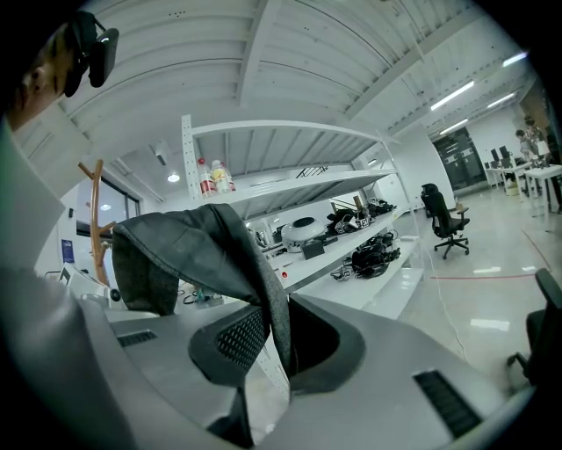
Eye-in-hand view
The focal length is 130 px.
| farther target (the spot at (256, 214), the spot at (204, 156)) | the spot at (256, 214) |
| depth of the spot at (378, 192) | 1680 mm |
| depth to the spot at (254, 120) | 662 mm |
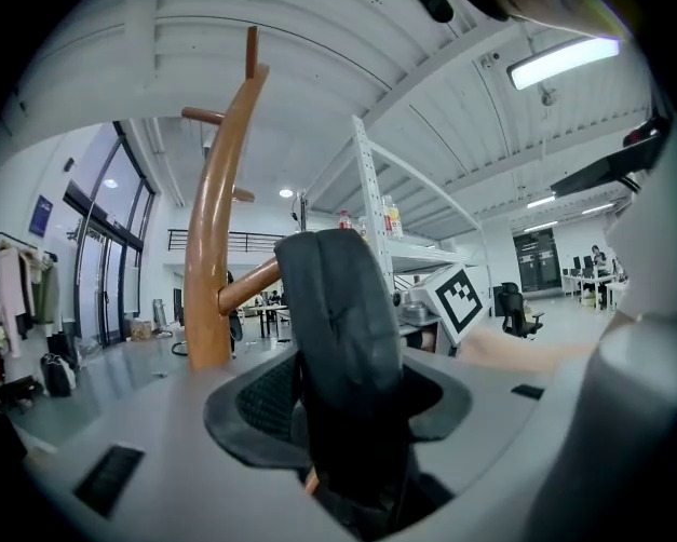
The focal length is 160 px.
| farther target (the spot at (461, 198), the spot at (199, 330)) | the spot at (461, 198) |
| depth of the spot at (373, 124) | 1172 mm |
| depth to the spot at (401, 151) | 1743 mm |
